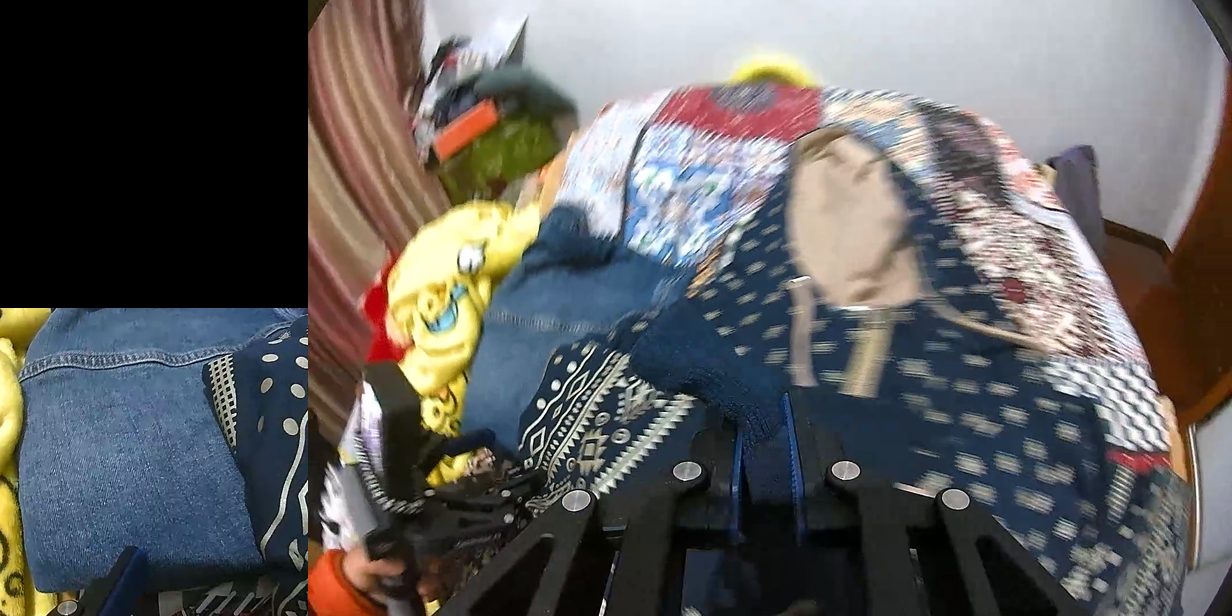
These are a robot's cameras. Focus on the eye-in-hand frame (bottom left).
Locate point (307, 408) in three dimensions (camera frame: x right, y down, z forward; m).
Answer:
(0.064, -0.024, 0.106)

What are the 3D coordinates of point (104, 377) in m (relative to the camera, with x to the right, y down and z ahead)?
(-0.032, -0.051, 0.167)

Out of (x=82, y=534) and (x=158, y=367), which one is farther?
(x=158, y=367)

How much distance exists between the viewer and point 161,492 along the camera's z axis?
12.7cm

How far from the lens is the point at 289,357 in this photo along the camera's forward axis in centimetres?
12.1

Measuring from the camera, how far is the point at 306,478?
0.10 m

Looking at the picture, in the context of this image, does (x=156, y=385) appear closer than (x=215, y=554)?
No

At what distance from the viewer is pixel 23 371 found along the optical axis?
0.559 ft

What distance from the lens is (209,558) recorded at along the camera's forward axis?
11.3 centimetres

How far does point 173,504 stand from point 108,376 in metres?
0.09

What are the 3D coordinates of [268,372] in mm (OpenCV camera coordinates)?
(52, -43, 120)

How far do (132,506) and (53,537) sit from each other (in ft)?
0.14

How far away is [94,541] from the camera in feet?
0.41

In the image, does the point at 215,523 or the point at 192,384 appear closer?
the point at 215,523

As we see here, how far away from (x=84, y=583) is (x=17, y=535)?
0.05 m

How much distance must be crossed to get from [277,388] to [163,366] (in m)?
0.08

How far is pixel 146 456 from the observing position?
0.14 meters

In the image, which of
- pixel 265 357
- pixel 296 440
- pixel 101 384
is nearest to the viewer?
pixel 296 440

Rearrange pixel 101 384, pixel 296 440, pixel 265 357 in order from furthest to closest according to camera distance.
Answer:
pixel 101 384 > pixel 265 357 > pixel 296 440

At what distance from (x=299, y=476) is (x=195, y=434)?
0.06m

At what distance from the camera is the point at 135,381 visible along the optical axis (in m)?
0.17

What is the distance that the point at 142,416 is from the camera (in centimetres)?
15.0
